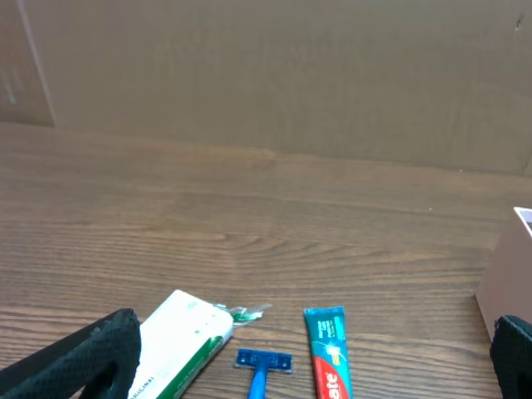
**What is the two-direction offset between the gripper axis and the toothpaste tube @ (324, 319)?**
0.4 cm right / 14.8 cm down

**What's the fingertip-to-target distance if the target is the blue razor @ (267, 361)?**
18.8 cm

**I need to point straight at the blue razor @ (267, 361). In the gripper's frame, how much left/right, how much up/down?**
3.7 cm left / 14.7 cm down

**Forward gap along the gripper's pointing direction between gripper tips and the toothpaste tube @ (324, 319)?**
15.4 cm

